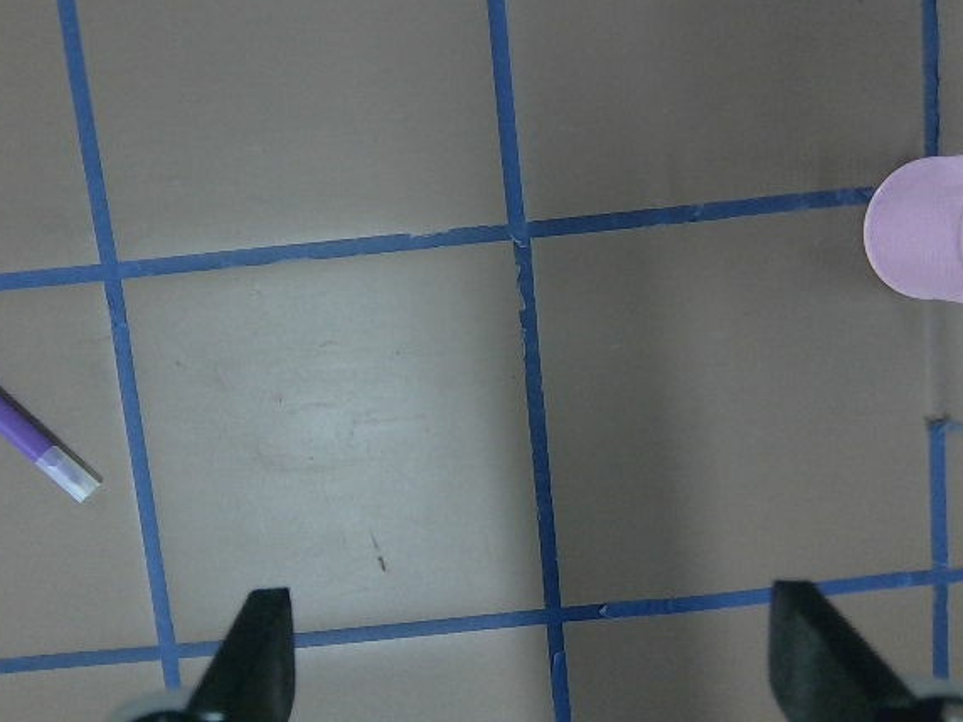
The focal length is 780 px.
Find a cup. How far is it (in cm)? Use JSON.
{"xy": [936, 228], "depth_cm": 38.3}
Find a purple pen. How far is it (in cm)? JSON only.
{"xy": [9, 418], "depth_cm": 46.0}
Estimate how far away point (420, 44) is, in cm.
44.1
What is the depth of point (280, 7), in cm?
43.9
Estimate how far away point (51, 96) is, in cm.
44.5
